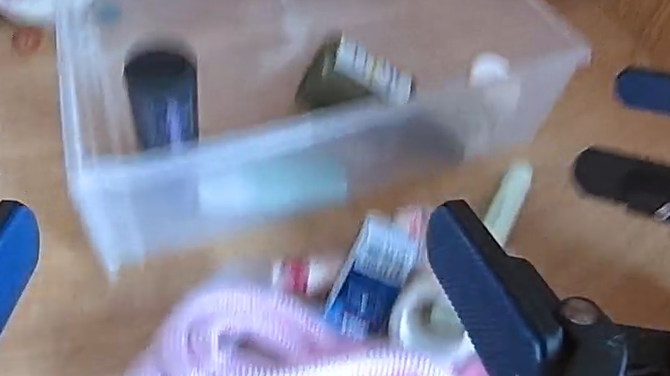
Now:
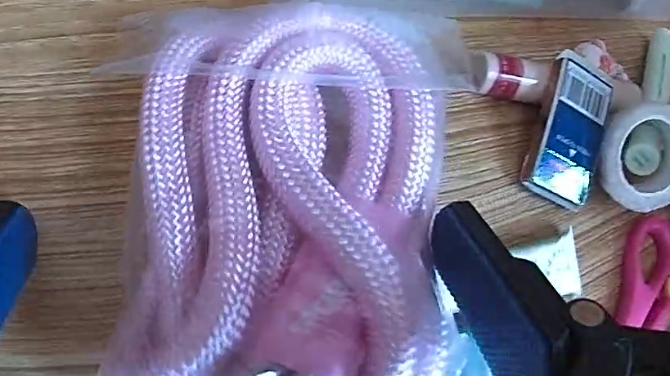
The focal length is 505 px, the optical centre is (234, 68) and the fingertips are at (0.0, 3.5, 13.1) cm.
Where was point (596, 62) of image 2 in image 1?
[406, 227]
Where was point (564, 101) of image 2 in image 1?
[359, 274]
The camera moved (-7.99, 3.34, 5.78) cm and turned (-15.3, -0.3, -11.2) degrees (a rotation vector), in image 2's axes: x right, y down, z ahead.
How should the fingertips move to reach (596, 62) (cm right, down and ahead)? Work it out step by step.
Match in image 1: (406, 227)
Lens distortion: too large to triangulate
Depth by eye: about 17.1 cm
Right of the camera: about 15.1 cm
Down from the camera: about -0.3 cm
Offset = (right, down, depth) - fingertips = (15.1, -0.3, 17.1) - (0.0, 3.5, 13.1) = (15.1, -3.8, 4.0) cm
Between the fingers? no
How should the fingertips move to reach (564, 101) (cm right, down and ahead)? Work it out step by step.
Match in image 1: (359, 274)
Lens distortion: too large to triangulate
Depth by eye: about 14.6 cm
Right of the camera: about 11.3 cm
Down from the camera: about 1.1 cm
Offset = (right, down, depth) - fingertips = (11.3, 1.1, 14.6) - (0.0, 3.5, 13.1) = (11.3, -2.4, 1.5) cm
Between the fingers? no
